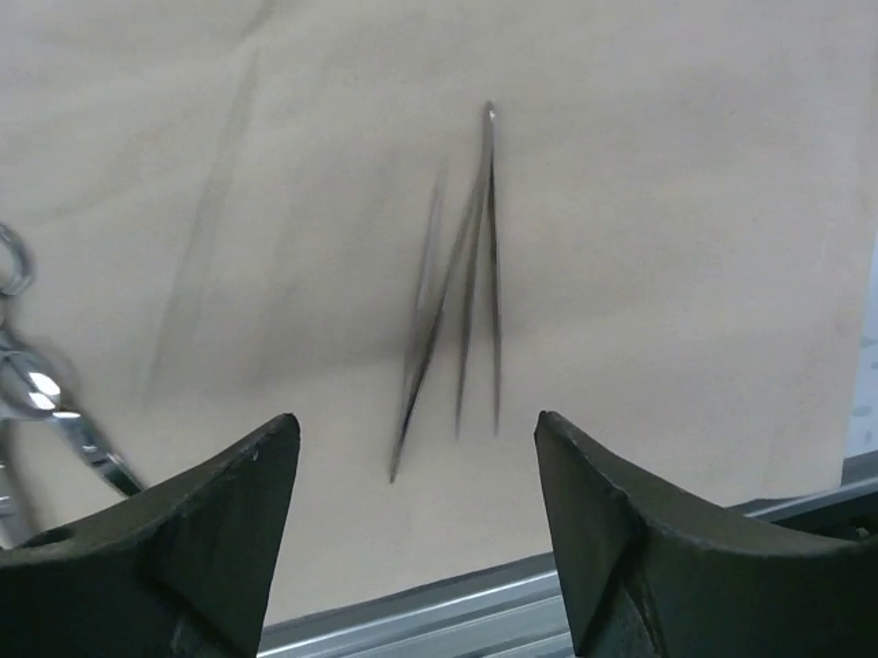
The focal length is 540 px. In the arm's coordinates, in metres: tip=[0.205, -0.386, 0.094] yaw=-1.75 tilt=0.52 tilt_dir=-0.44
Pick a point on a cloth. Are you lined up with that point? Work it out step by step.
Cloth: pixel (221, 165)
Where the gripper would land: (401, 342)
Offset right in the image ≈ -0.058 m
Offset up in the image ≈ 0.066 m
Image right, in the arm's axes = (cos(yaw), sin(yaw)) = (cos(-1.75), sin(-1.75)) = (-0.178, -0.984)
Image up, in the arm's axes = (-sin(yaw), cos(yaw)) = (0.984, -0.178)
Move = offset right × image right + offset up × image up = -0.058 × (-0.178, -0.984) + 0.066 × (0.984, -0.178) = (0.075, 0.045) m
New position = tip + move = (0.205, -0.386) + (0.075, 0.045) = (0.280, -0.341) m
Distance to move = √(0.075² + 0.045²) = 0.087 m
Lined up (within 0.02 m)? 0.087 ≥ 0.02, so no
